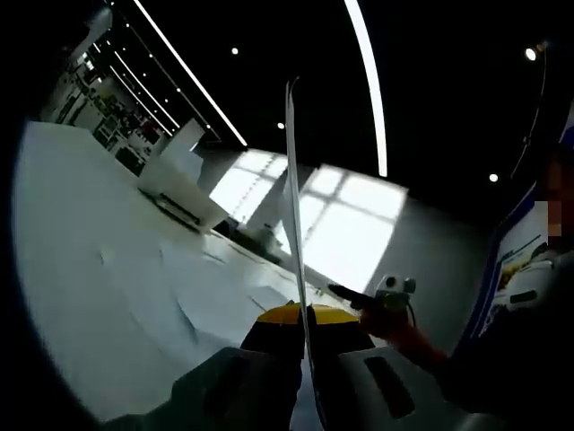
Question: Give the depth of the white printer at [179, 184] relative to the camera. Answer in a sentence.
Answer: Along the camera's viewing axis, the white printer at [179, 184] is 61 cm out.

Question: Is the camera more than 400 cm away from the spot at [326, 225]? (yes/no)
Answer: no

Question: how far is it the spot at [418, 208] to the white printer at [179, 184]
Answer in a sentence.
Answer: The spot at [418, 208] and the white printer at [179, 184] are 292 cm apart.

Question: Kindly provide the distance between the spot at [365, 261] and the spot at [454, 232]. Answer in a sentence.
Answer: The spot at [454, 232] lies at a distance from the spot at [365, 261] of about 144 cm.

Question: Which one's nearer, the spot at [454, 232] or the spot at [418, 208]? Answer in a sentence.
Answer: In the comparison between the spot at [454, 232] and the spot at [418, 208], the closer to the camera is the spot at [454, 232].

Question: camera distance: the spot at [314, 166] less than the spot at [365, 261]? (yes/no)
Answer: no

